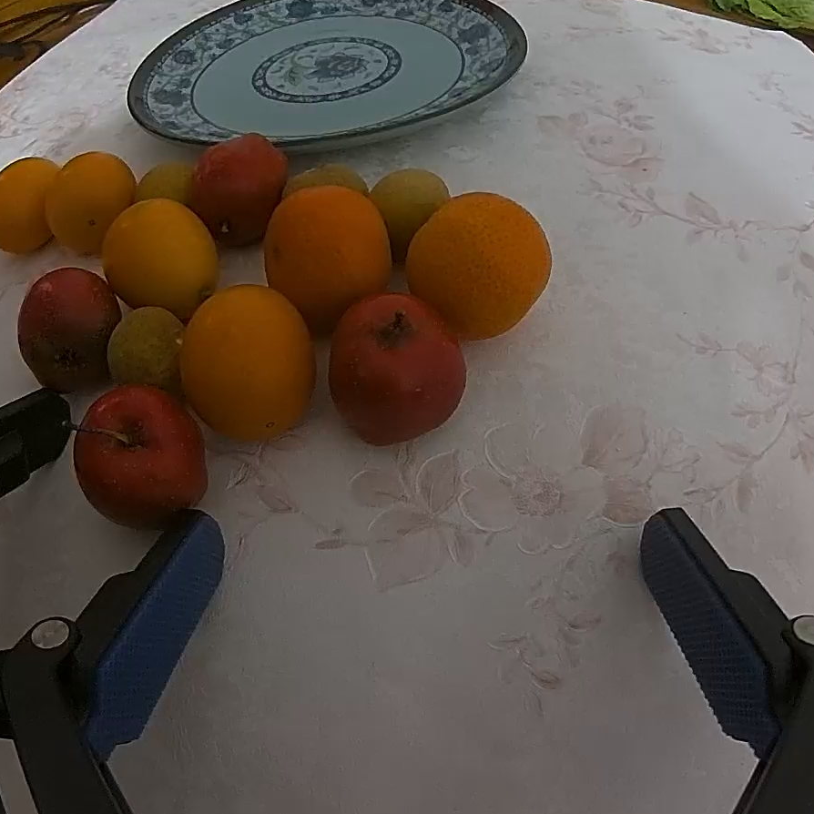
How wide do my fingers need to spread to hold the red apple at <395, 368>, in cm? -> 2.8 centimetres
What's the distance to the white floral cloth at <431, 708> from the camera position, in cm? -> 9.6 centimetres
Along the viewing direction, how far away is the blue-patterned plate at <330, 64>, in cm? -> 22.7 centimetres
